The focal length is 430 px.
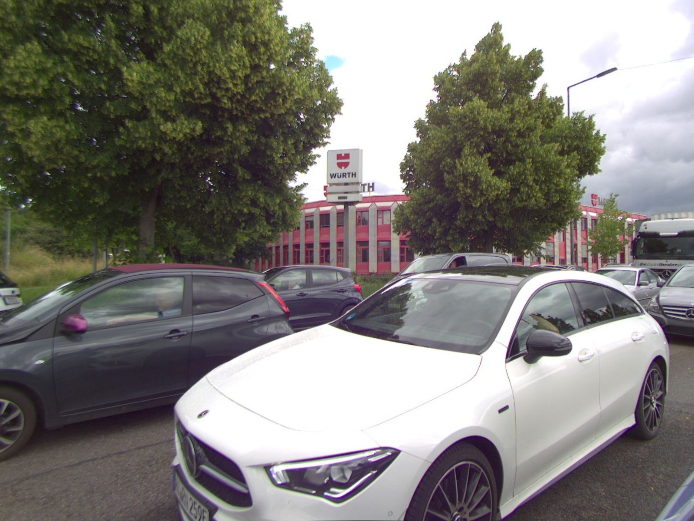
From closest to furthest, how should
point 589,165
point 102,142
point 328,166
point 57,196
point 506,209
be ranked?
point 102,142 < point 57,196 < point 506,209 < point 589,165 < point 328,166

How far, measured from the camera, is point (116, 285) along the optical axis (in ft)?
13.0

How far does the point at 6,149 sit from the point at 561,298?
39.5ft

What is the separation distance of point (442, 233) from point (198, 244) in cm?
989

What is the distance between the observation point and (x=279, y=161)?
447 inches

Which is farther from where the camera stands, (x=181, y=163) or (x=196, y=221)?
(x=196, y=221)

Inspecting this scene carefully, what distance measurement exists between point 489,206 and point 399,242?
2217cm

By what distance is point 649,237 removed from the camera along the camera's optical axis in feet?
57.7

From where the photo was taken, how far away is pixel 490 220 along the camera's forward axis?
61.4ft

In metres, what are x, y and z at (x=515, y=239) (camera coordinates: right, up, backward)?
(7.86, 0.92, -19.81)

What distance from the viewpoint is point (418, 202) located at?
62.2 ft

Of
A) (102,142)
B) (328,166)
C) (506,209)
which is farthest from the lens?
(328,166)

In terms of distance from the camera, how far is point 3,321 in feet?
12.5

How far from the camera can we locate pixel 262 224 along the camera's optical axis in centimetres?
1227

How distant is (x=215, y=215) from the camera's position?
462 inches

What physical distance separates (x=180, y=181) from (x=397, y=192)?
3131 centimetres

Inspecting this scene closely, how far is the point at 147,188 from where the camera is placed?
12.2 metres

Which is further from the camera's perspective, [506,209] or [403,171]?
[403,171]

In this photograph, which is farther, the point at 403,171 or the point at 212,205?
the point at 403,171

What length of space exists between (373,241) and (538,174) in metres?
24.1

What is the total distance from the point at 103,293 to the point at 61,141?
689cm

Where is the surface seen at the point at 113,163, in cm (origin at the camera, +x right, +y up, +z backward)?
(-555, 222, -1049)

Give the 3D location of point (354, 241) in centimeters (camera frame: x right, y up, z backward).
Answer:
(77, 175, -4103)
